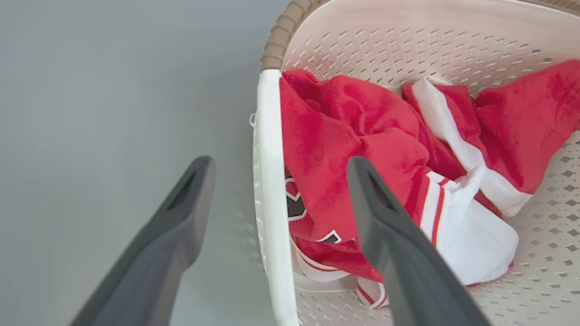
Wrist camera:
Q1. Camera distance of point <533, 112> (centimetres)?
A1. 24.6

Q2. At what distance from the camera does point <90, 281> appear (centimetres)?
A2. 24.6

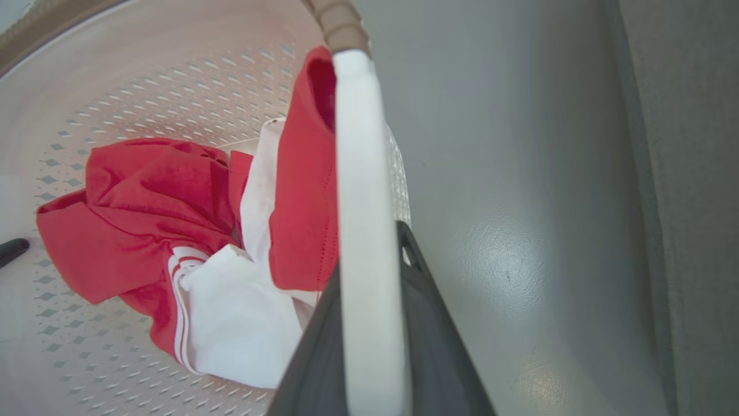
Q3. Camera distance of point <674, 296> (centimetres)?
A3. 14.7

Q4. At what distance from the camera does point <132, 215> appear (centimetres)?
A4. 16.3

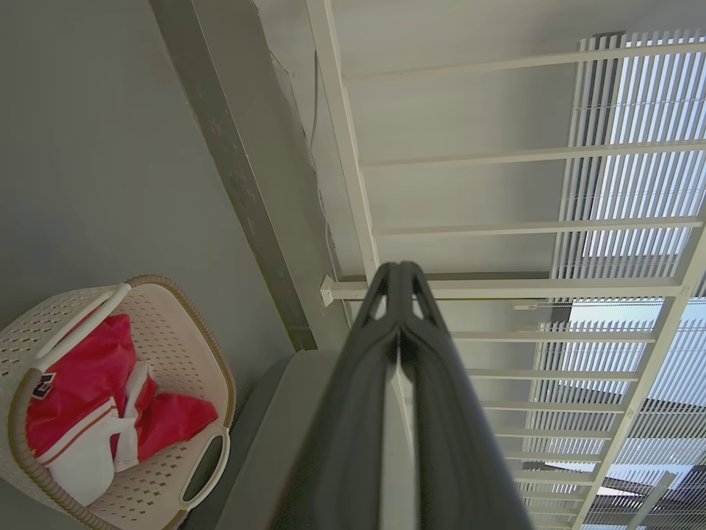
Q5. Camera distance of point <160, 389> (centimetres)?
A5. 56.0

Q6. At what distance from the camera does point <59, 435> appear (centimetres)?
A6. 38.9

